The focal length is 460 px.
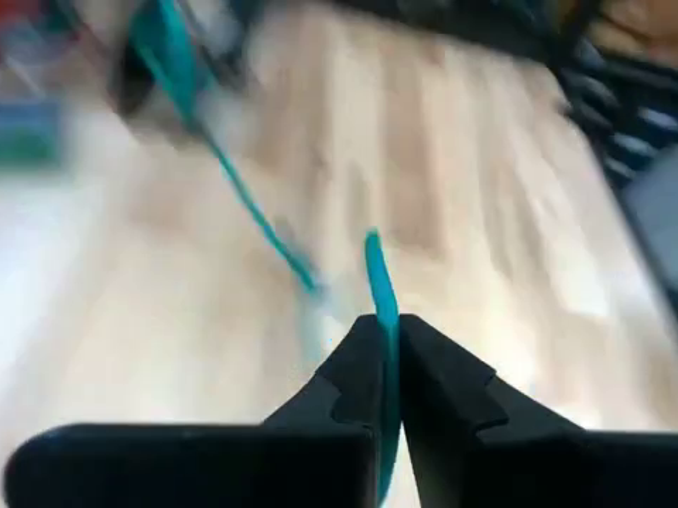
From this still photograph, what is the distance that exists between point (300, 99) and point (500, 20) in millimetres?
354

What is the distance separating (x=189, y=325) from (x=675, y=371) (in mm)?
332

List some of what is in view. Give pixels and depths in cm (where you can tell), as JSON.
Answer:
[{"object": "teal cord", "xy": [377, 305]}, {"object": "desk", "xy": [65, 311], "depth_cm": 24.3}]

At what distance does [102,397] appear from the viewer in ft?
0.72

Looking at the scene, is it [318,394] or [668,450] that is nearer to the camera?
[668,450]

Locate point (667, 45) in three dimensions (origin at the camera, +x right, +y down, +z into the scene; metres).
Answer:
(0.928, -0.589, 1.290)

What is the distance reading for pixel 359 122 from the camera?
416 millimetres

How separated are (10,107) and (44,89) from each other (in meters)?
0.03

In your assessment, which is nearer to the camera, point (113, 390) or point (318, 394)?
point (318, 394)

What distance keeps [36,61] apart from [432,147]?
1.050 feet

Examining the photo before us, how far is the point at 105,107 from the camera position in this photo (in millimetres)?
346

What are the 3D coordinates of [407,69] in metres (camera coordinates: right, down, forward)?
(0.074, -0.201, 0.498)

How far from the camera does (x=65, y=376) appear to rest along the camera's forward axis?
223 mm

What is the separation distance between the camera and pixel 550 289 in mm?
342

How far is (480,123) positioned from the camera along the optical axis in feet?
1.53

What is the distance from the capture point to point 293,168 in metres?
0.36

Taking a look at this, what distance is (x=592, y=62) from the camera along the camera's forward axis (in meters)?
0.59
